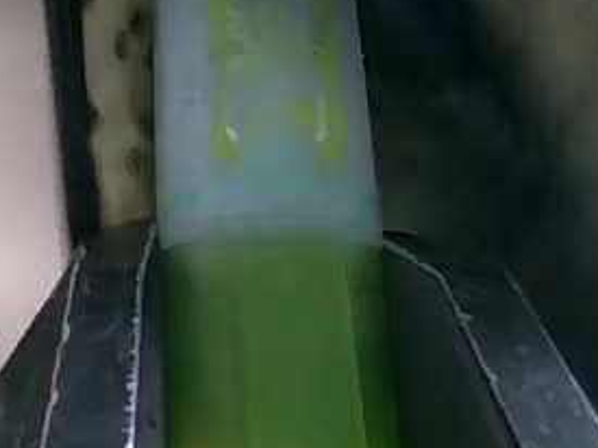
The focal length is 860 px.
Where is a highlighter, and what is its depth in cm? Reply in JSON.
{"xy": [257, 72], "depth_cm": 8.9}
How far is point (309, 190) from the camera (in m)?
0.086
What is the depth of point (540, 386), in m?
0.064
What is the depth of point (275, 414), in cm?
7.7
